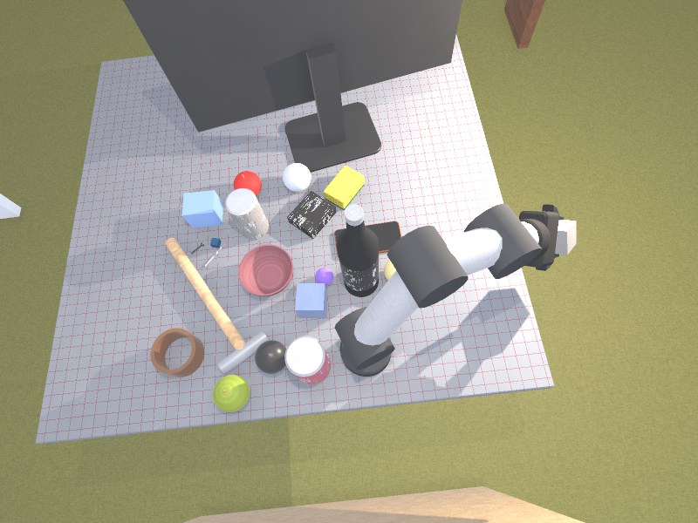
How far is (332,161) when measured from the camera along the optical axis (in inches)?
42.28

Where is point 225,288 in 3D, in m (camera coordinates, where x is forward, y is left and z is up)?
(0.970, 0.273, -0.061)

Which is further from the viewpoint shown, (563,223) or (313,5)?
(563,223)

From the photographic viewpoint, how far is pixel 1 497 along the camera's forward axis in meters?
1.689

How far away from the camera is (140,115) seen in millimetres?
1186

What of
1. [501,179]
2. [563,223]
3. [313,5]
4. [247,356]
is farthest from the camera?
[501,179]

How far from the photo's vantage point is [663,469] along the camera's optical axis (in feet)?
5.201

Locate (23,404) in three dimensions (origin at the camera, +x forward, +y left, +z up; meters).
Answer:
(1.826, 1.356, -0.595)

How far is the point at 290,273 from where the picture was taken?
953 millimetres

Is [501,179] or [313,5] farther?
[501,179]

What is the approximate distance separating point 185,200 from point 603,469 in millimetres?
1691

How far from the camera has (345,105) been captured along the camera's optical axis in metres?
1.141

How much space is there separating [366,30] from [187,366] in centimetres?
74.7

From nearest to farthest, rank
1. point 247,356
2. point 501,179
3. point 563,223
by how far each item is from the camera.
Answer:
point 563,223 → point 247,356 → point 501,179

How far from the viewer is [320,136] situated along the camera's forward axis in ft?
3.631

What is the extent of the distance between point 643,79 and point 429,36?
2003 mm

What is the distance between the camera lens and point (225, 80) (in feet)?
2.838

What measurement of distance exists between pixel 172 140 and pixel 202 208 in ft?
0.943

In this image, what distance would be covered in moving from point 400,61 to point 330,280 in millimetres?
498

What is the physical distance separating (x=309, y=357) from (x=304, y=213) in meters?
0.353

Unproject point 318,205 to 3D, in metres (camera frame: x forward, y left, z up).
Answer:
(1.005, 0.071, 0.129)

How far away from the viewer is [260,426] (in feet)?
5.680
